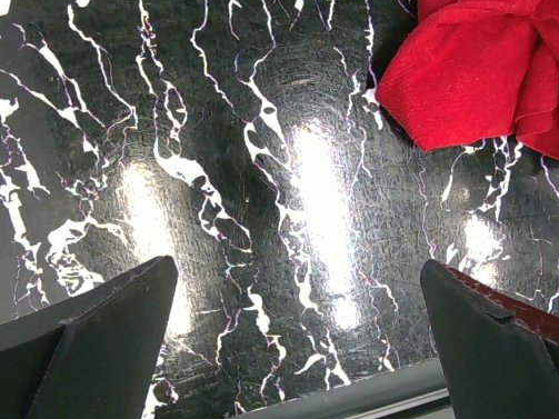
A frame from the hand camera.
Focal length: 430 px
Estimate, in the real 3D scene, the distance from the spot at 11,398 to the spot at 306,310.
[A] 23.8 cm
[B] 13.4 cm
[C] 7.6 cm
A
Estimate, in the real 3D scene, the distance from the spot at 26,166 to the spot at 459,340.
[A] 25.0 cm
[B] 8.8 cm
[C] 14.8 cm
A
Estimate, in the real 3D scene, the distance from the spot at 482,22 to the spot at 539,341.
[A] 41.3 cm
[B] 12.9 cm
[C] 7.2 cm
[D] 23.0 cm
D
